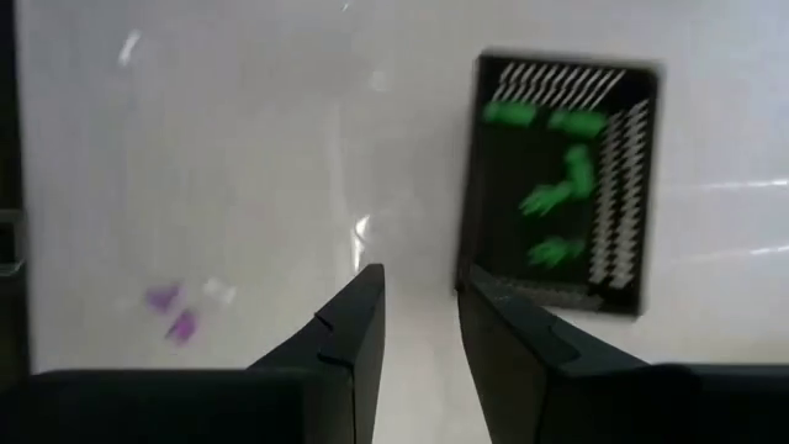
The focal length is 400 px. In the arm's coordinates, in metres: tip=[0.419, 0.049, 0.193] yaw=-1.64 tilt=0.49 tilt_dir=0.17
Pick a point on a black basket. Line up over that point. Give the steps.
Black basket: at (560, 159)
Where the gripper would land: (439, 273)
Gap right in the picture ≈ 0.089 m
Gap up in the picture ≈ 0.081 m
Picture right, in the arm's axes = (cos(yaw), sin(yaw)) = (cos(-1.64), sin(-1.64)) = (-0.069, -0.998)
Picture up, in the arm's axes = (-sin(yaw), cos(yaw)) = (0.998, -0.069)
Move = gap right * picture right + gap up * picture up = 0.089 * (-0.069, -0.998) + 0.081 * (0.998, -0.069) = (0.075, -0.094) m
New position = tip + move = (0.419, 0.049) + (0.075, -0.094) = (0.494, -0.045) m
Length of the move = sqrt(0.075^2 + (-0.094)^2) = 0.120 m
Lined up before the move (within 0.02 m)? 0.120 >= 0.02, so no
